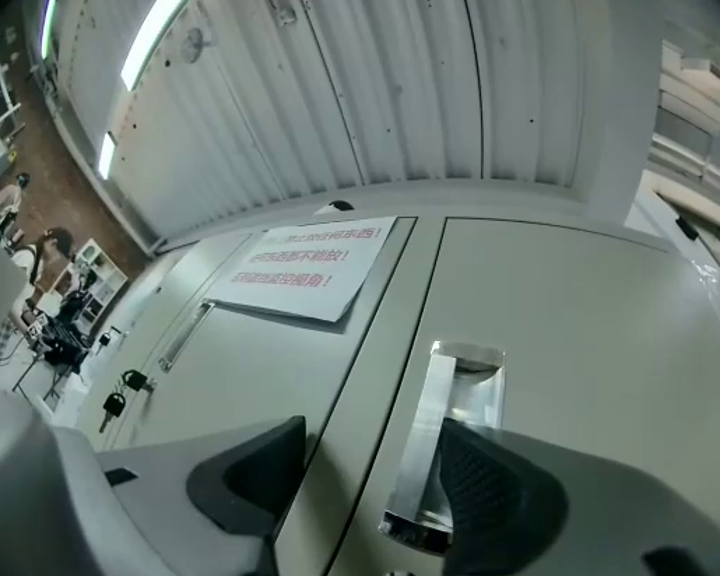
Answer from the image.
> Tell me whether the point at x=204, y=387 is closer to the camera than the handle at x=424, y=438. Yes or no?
no
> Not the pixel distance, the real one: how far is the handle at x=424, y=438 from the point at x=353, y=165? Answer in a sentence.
The distance separating the handle at x=424, y=438 and the point at x=353, y=165 is roughly 148 cm.
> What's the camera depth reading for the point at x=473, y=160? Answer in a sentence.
Along the camera's viewing axis, the point at x=473, y=160 is 98 cm out.
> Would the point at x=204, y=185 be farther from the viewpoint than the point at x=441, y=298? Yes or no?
yes
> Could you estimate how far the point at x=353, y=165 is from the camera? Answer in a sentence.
From the viewpoint of this photo, the point at x=353, y=165 is 128 cm away.
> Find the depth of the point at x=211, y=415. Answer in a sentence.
Along the camera's viewing axis, the point at x=211, y=415 is 13 cm out.
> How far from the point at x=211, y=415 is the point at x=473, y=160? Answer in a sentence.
Between the point at x=473, y=160 and the point at x=211, y=415, the distance is 137 cm.
